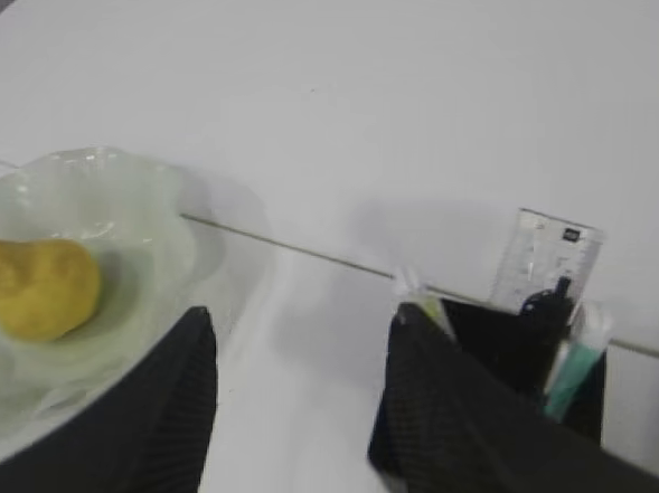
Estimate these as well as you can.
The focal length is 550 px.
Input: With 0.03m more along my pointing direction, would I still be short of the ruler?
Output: Yes
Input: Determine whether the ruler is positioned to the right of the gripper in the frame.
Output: Yes
